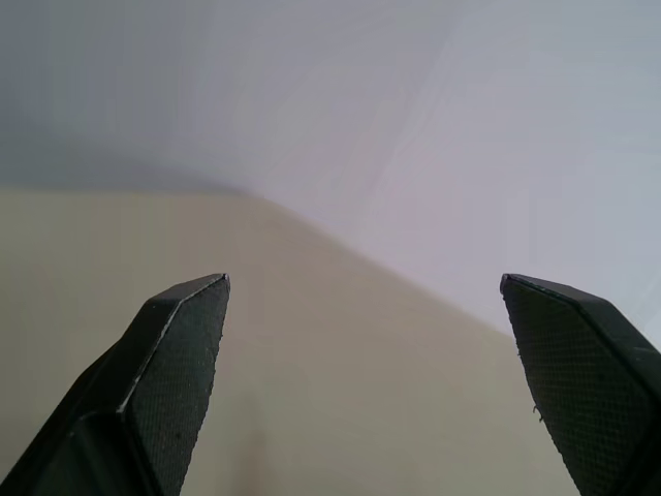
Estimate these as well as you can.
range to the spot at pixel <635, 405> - 2 inches.
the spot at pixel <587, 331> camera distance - 3 inches.
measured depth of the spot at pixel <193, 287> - 3 inches.
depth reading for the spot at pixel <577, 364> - 3 inches.
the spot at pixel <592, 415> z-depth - 3 inches.
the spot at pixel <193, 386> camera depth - 3 inches.
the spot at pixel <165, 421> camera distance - 3 inches.
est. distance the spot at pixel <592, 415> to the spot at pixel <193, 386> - 3 inches.
